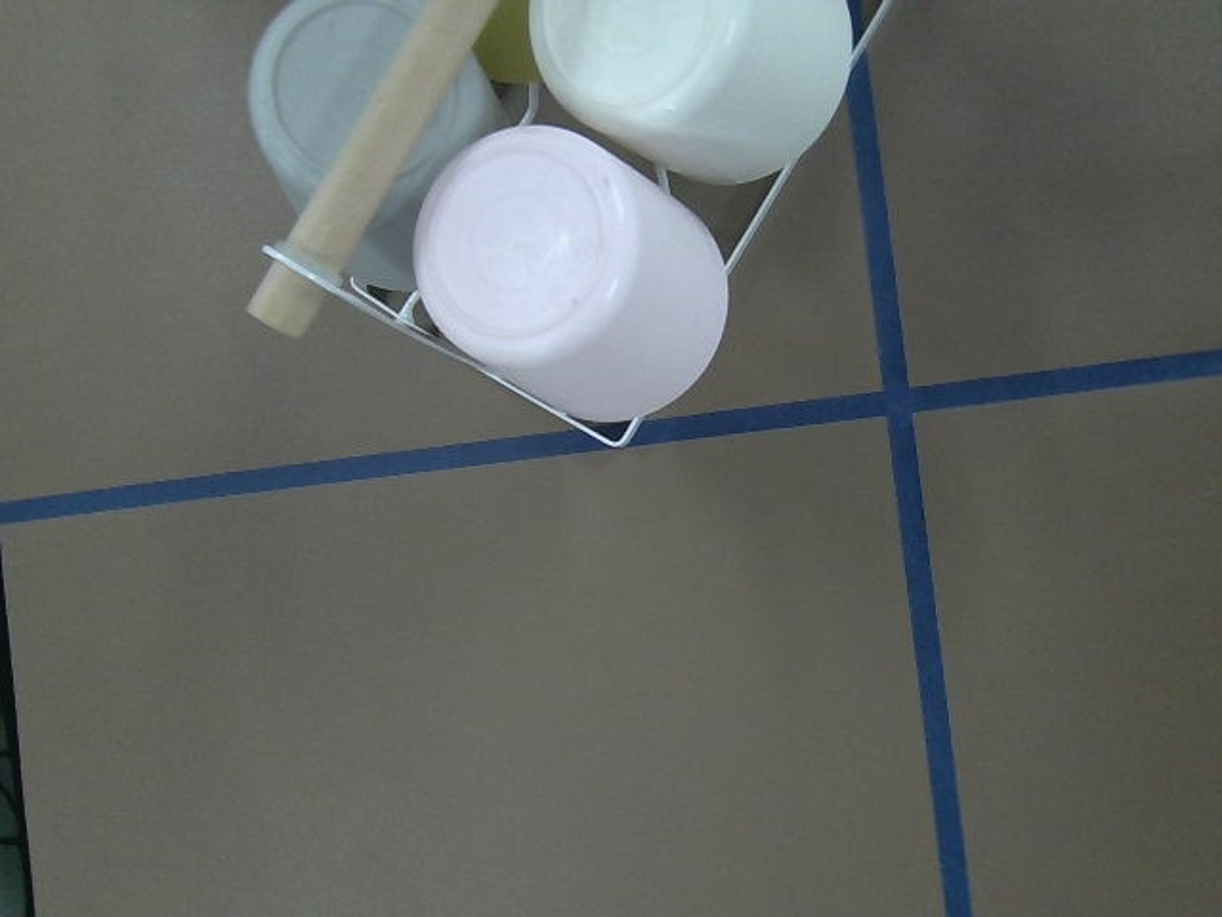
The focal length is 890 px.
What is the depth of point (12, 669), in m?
0.403
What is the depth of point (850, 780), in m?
0.354
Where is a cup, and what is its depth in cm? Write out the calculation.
Position in the image: (575, 277)
Edge pixels: (503, 375), (637, 175)
Size in the image = sqrt((637 - 503)**2 + (375 - 175)**2) = 241 px
True size ~ 5.8 cm
Depth = focal length * true size / size in the image = 890 * 5.8 / 241 = 21.4 cm
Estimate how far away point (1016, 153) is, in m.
0.349
